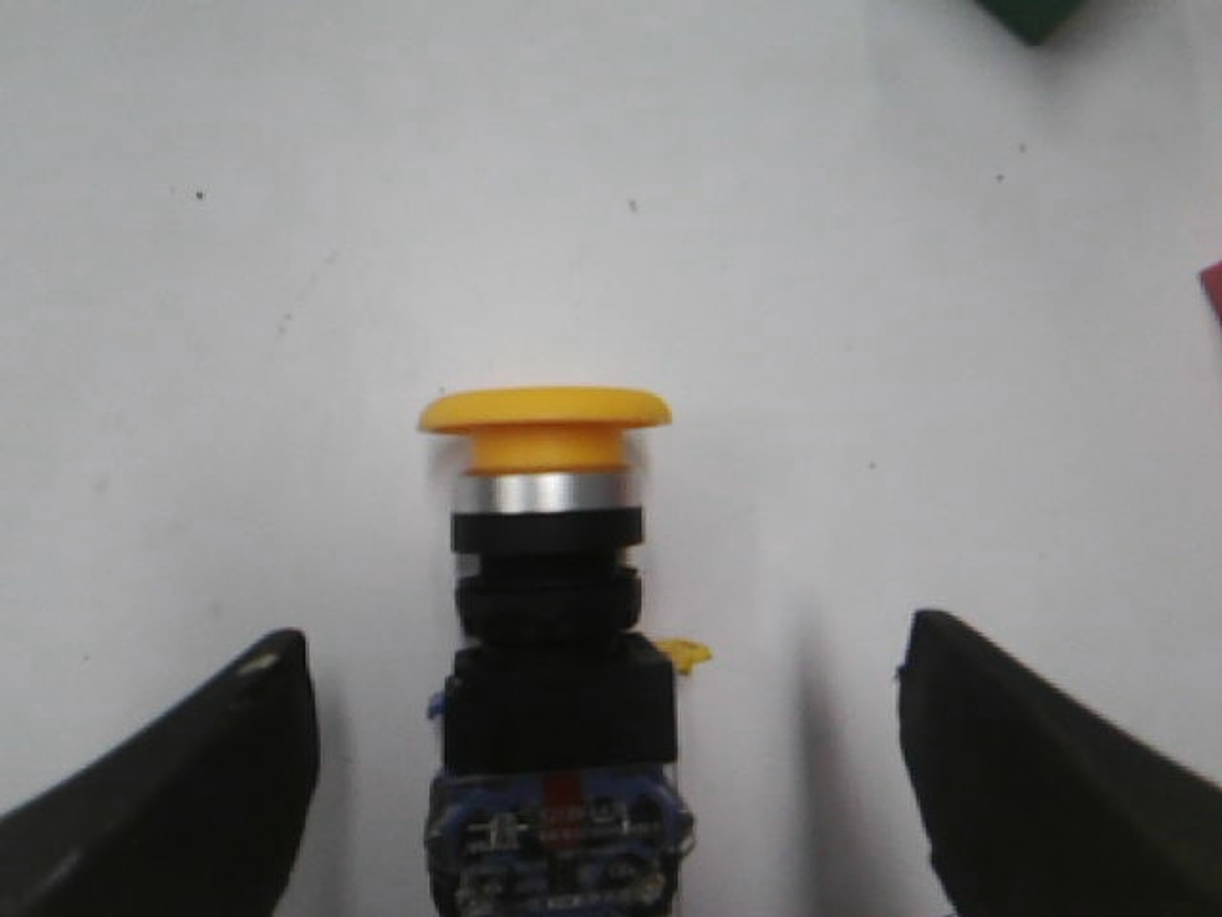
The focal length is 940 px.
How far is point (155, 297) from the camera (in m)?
0.154
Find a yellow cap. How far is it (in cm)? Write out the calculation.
Pixel: (527, 430)
Endpoints: (449, 433), (659, 425)
Size in pixels = sqrt((659 - 449)**2 + (433 - 425)**2) = 210 px
Physical size ~ 3.1 cm
Distance from the camera = focal length * physical size / size in pixels = 940 * 3.1 / 210 = 13.9 cm
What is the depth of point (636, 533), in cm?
13.6
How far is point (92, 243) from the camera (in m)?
0.153
